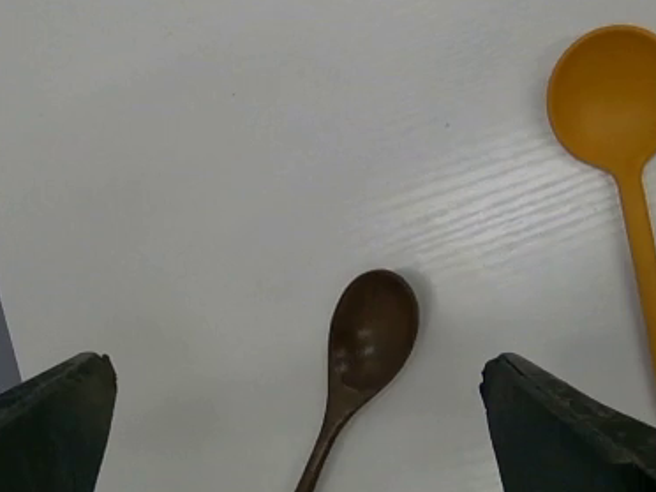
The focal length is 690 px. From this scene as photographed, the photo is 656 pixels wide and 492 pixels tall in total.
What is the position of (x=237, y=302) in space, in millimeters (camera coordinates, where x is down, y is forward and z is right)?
(24, 290, -38)

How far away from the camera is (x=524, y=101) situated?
9.62 inches

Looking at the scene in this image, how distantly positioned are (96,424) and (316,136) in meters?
0.165

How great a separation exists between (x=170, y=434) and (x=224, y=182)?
115 mm

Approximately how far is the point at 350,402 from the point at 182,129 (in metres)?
0.137

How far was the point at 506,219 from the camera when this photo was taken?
24.7 centimetres

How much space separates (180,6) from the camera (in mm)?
299

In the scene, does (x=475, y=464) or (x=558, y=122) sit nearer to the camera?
(x=558, y=122)

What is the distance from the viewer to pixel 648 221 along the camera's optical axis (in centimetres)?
22.3

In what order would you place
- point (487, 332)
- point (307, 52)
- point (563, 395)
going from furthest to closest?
point (307, 52) > point (487, 332) > point (563, 395)

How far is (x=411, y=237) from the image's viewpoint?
261 millimetres

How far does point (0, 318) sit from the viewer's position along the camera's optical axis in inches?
14.48

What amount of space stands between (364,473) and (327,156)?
0.414 feet

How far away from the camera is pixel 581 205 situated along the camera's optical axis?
23.7 centimetres

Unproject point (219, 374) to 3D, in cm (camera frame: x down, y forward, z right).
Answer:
(5.6, 29.4, -4.7)

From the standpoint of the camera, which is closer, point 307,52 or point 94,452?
point 94,452

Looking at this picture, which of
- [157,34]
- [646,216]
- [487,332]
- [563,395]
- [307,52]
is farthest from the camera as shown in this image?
[157,34]

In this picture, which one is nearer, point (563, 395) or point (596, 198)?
point (563, 395)

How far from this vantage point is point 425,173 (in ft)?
0.847

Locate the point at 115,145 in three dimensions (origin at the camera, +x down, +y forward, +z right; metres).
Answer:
(-0.045, 0.314, -0.096)

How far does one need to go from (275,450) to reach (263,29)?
6.82 inches

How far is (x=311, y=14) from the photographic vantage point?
10.85 inches

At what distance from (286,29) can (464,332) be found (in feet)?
0.454
